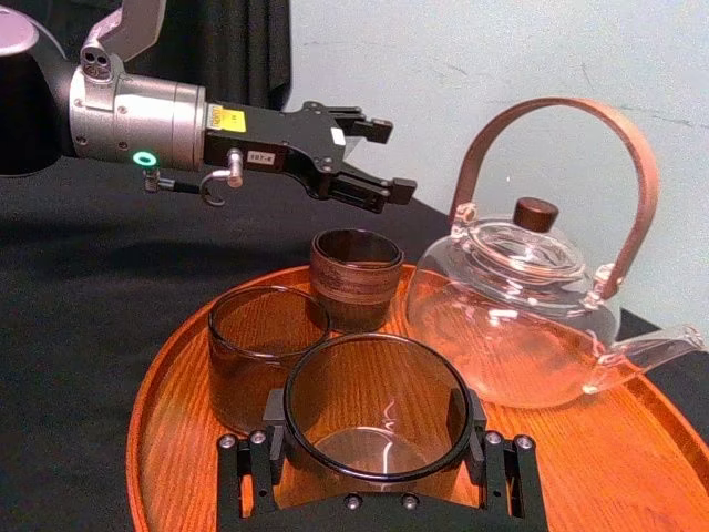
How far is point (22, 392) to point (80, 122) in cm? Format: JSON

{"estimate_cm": 16.3}

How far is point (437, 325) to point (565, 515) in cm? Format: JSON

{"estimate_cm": 12.6}

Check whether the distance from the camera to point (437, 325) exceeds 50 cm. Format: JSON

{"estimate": false}

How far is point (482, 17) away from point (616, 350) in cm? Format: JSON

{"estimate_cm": 45.1}

